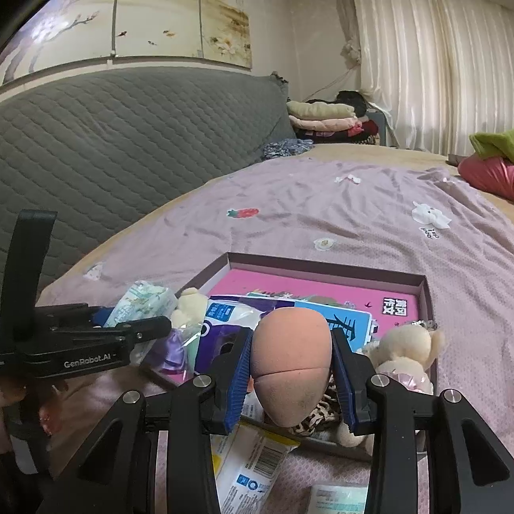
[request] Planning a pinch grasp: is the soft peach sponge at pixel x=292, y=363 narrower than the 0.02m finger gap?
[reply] No.
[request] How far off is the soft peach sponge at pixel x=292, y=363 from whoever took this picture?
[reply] About 9.0cm from the camera.
